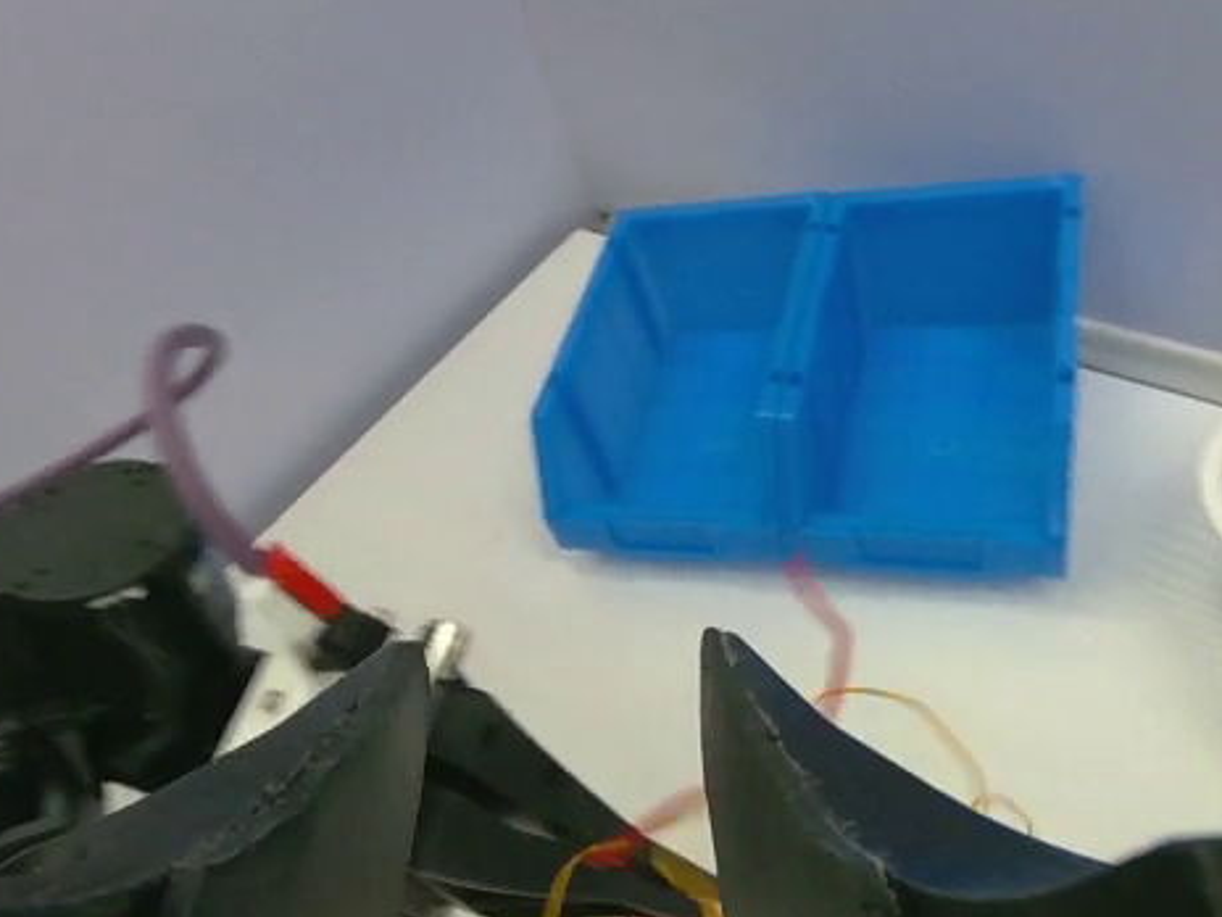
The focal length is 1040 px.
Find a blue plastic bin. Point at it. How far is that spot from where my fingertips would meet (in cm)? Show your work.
Where the fingertips would meet: at (561, 661), depth: about 14.9 cm
Blue plastic bin: at (830, 375), depth: about 64.8 cm
Forward = object depth - fingertip depth = 64.8 - 14.9 = 49.9 cm
Right of the fingertips: about 15.0 cm
Down from the fingertips: about -11.3 cm
Distance = sqrt(forward^2 + right^2 + down^2) = sqrt(49.9^2 + 15.0^2 + (-11.3)^2) = 53.3 cm
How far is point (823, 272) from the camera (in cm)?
63.4
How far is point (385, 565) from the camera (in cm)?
74.5
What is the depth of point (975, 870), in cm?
6.7
